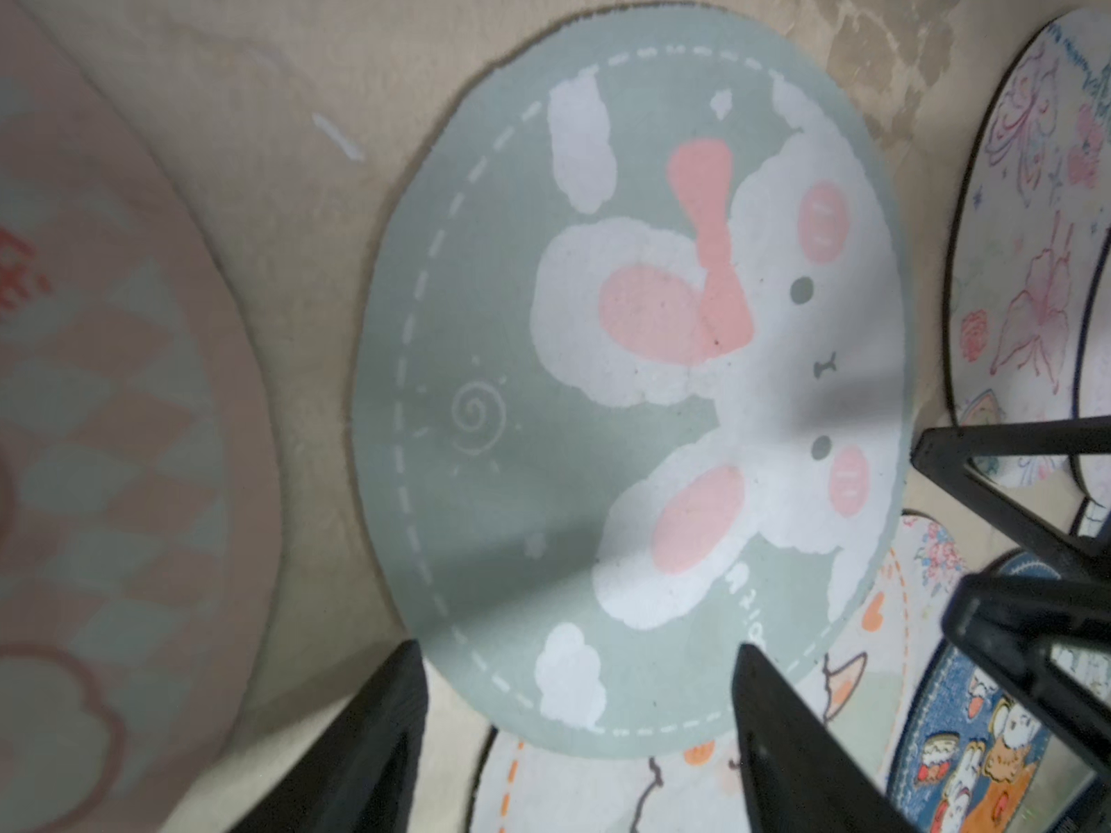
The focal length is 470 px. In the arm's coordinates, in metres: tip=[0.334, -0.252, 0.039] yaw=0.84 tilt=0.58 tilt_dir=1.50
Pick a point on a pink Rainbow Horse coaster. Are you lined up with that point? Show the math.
Pink Rainbow Horse coaster: at (114, 478)
Going straight down, the gripper lands at: (557, 615)
Gap right in the image: about -0.075 m
Gap up in the image: about 0.042 m
Image right, in the arm's axes = (cos(yaw), sin(yaw)) = (cos(0.84), sin(0.84)) = (0.667, 0.745)
Image up, in the arm's axes = (-sin(yaw), cos(yaw)) = (-0.745, 0.667)
Move = gap right * image right + gap up * image up = -0.075 * (0.667, 0.745) + 0.042 * (-0.745, 0.667) = (-0.081, -0.028) m
Goal = tip + move = (0.334, -0.252) + (-0.081, -0.028) = (0.253, -0.280) m
Distance to move = sqrt((-0.081)^2 + (-0.028)^2) = 0.086 m
Lined up (within 0.02 m)? 0.086 >= 0.02, so no
